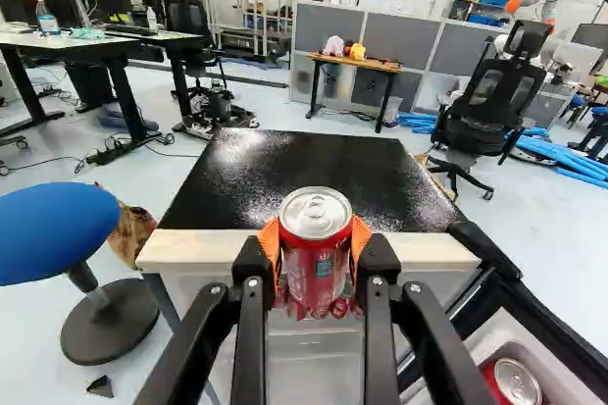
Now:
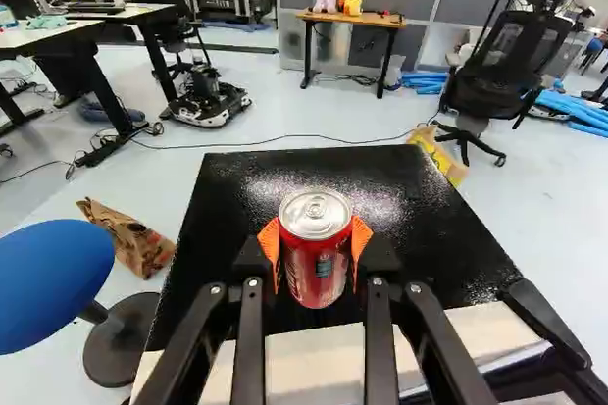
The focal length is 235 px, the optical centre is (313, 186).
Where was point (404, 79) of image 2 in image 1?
[401, 119]
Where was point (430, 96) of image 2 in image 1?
[425, 135]
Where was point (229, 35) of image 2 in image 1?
[246, 70]
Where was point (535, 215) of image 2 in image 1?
[522, 245]
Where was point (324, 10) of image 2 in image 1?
[332, 54]
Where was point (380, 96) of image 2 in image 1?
[378, 131]
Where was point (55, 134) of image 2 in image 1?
[71, 135]
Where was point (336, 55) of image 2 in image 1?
[341, 93]
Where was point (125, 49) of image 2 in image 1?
[151, 70]
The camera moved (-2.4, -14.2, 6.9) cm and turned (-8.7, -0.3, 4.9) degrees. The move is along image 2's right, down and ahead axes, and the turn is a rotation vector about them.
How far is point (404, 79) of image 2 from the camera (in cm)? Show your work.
In image 1: (401, 119)
Lens distortion: small
With the camera's turn undone = (401, 119) rotated by (8.7, 0.3, -4.9) degrees = (400, 70)
Disparity in y = 70 - 79 = -9 px, too small to triangulate
Depth by eye ≈ 277.1 cm
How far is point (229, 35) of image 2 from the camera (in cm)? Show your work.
In image 1: (246, 70)
Lens distortion: small
With the camera's turn undone = (246, 70) rotated by (8.7, 0.3, -4.9) degrees = (229, 29)
Disparity in y = 29 - 35 = -6 px, too small to triangulate
Depth by eye ≈ 410.5 cm
